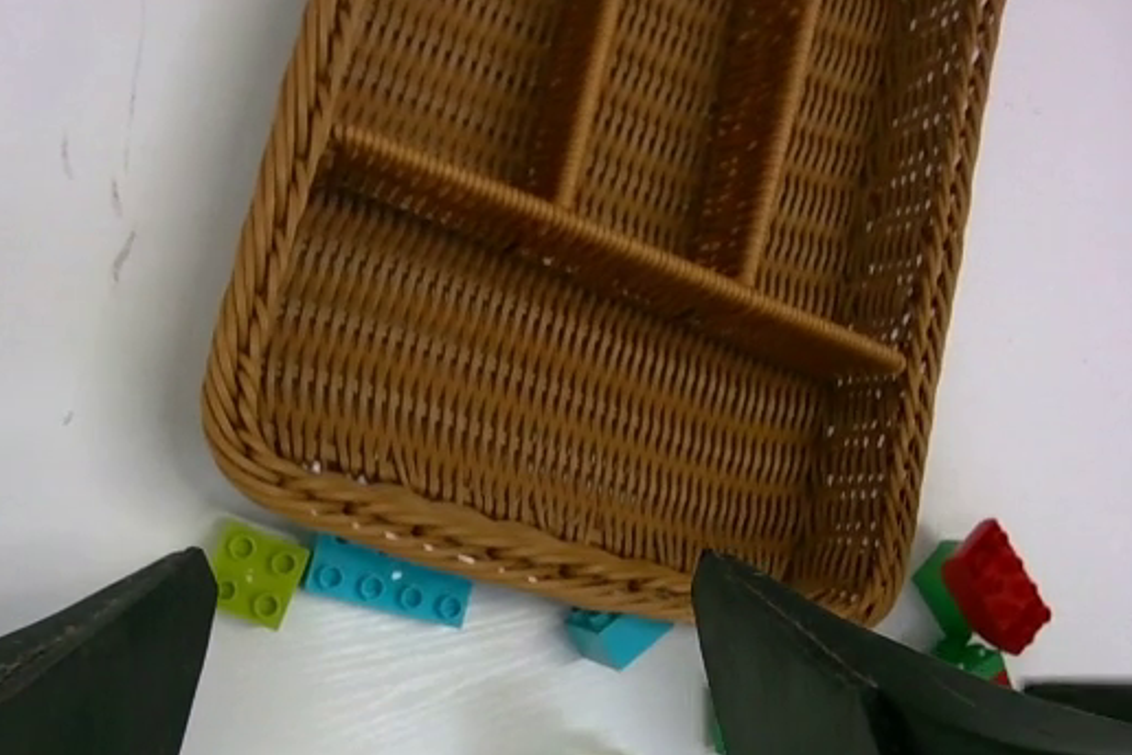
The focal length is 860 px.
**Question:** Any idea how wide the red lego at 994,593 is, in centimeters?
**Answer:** 3.5 centimeters

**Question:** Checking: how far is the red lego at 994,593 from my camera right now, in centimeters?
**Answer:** 41.6 centimeters

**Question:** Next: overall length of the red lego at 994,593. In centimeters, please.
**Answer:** 6.1 centimeters

